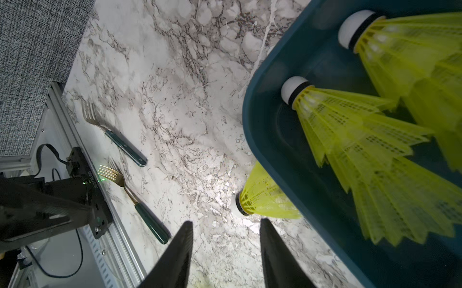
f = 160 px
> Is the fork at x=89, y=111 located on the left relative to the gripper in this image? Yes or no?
Yes
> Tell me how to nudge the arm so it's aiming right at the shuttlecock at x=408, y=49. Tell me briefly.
Move 119 millimeters right and 90 millimeters up.
